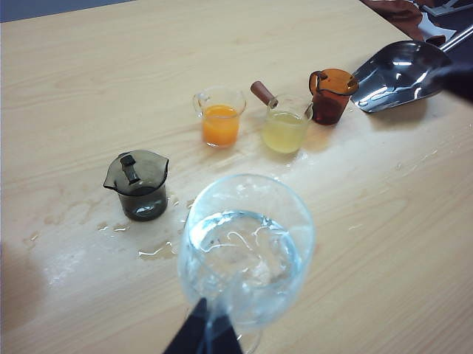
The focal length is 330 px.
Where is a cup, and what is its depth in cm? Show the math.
Location: (137, 184)
Opposite edges: (134, 219), (137, 150)
Apparent size = √((137 - 134)² + (219 - 150)²) = 69 px
Real size ≈ 7.7 cm
Distance = focal length × real size / apparent size = 330 × 7.7 / 69 = 36.8 cm
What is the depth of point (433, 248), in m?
0.403
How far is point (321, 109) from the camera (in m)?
0.485
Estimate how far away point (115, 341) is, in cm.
30.6
